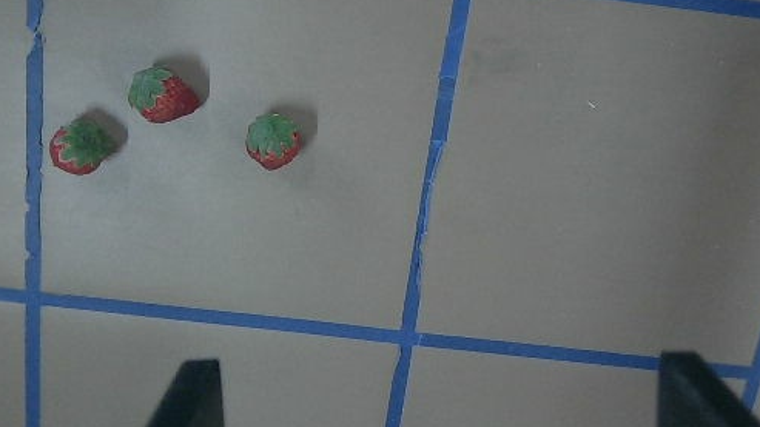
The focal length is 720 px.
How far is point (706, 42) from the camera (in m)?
0.419
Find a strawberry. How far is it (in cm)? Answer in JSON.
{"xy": [161, 96], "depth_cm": 39.4}
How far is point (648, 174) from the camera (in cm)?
44.0
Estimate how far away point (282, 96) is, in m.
0.426
